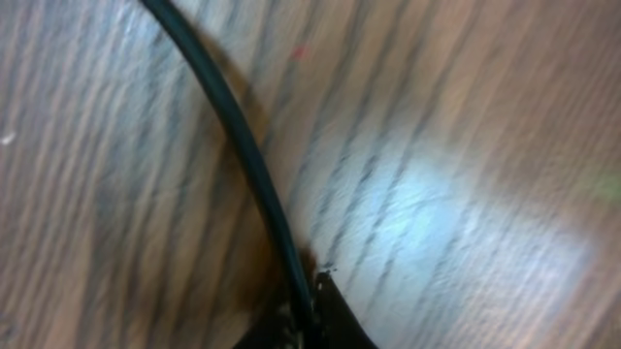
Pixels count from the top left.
the spot at pixel (88, 211) range from camera: 8.3 cm
measured distance the spot at pixel (107, 313) to the spot at pixel (345, 59): 9.9 cm
Distance (the spot at pixel (201, 46), the spot at pixel (88, 211)): 5.3 cm
lens-to-spot at pixel (345, 59) distance: 8.3 cm
depth reading for the spot at pixel (201, 46): 7.7 cm
